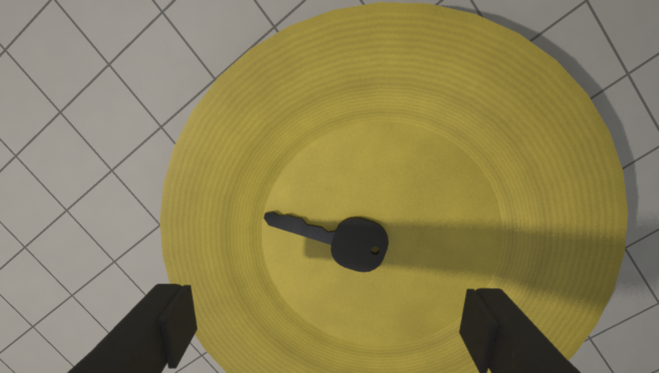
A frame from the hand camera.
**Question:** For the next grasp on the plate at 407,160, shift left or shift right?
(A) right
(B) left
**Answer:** A

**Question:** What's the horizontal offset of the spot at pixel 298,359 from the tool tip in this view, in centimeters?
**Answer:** left by 1.5 cm

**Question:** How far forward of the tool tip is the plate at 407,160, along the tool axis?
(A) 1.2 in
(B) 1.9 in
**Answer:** B

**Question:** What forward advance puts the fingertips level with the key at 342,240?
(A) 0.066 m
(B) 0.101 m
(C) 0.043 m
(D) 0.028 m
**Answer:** C

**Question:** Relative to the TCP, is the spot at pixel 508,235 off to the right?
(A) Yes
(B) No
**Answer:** A

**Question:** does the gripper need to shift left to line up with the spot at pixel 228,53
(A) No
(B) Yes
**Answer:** B

